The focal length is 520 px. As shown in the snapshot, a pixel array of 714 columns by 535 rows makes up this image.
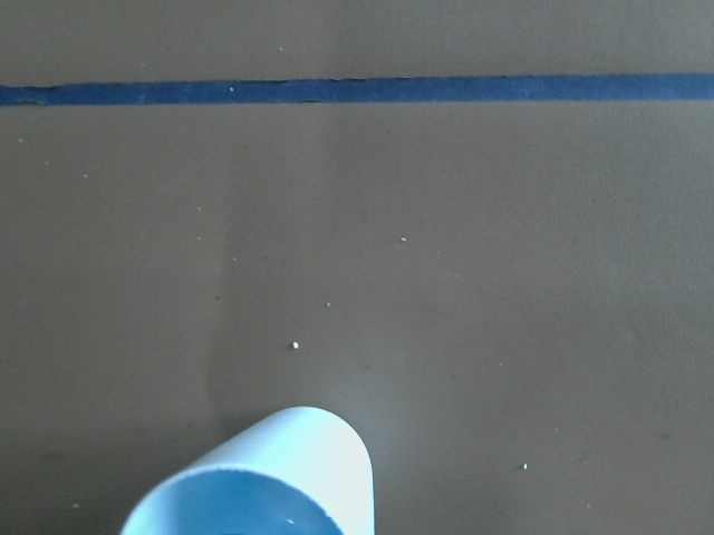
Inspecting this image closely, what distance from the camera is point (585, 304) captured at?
0.208 m

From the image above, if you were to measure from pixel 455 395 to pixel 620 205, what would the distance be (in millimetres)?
101

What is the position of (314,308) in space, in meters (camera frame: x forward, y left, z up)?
(0.223, 0.019, -0.018)

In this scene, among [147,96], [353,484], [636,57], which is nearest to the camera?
[353,484]

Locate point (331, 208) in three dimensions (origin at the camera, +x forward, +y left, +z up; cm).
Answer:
(21.9, 1.1, 2.4)

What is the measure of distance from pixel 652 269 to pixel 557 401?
65 millimetres

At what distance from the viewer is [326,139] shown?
21.8cm

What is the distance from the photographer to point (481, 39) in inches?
8.14

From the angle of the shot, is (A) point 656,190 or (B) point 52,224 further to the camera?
(B) point 52,224

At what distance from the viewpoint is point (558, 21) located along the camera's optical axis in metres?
0.203

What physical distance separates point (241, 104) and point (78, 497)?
199 millimetres

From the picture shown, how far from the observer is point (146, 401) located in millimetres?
236

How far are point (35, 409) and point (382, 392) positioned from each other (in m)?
0.166

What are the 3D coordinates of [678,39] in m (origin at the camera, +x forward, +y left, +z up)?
(0.197, -0.123, 0.087)

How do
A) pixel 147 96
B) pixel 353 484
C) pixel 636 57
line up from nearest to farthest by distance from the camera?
pixel 353 484, pixel 636 57, pixel 147 96

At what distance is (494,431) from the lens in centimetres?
21.6

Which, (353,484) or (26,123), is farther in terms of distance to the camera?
(26,123)

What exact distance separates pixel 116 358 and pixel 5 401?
6.3 cm

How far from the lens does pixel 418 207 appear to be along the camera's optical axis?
0.214 meters

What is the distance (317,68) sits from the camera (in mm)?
216

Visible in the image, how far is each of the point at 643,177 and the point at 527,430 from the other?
4.40 inches

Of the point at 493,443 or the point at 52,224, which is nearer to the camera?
the point at 493,443

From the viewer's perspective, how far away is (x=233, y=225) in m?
0.225
